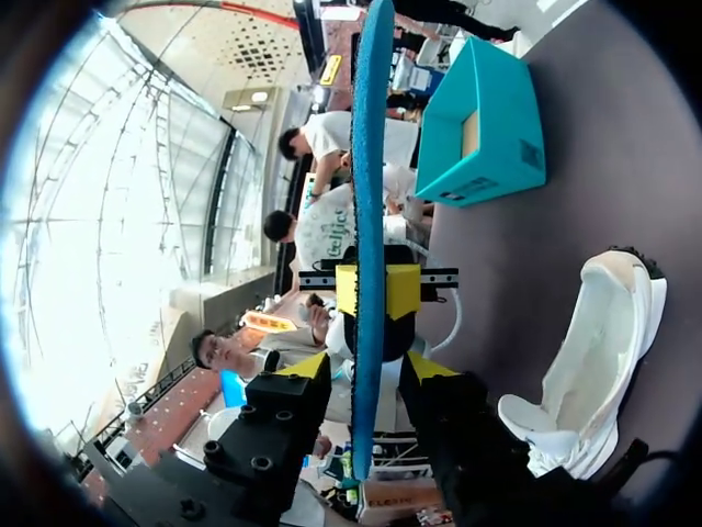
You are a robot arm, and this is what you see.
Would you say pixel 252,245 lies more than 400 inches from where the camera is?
no
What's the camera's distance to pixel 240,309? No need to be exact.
approximately 5.75 meters
